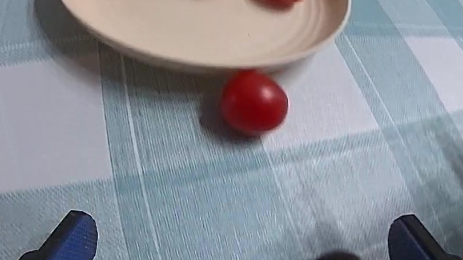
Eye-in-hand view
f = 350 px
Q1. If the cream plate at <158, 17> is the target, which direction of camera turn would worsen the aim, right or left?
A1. Right.

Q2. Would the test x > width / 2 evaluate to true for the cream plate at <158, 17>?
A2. No.

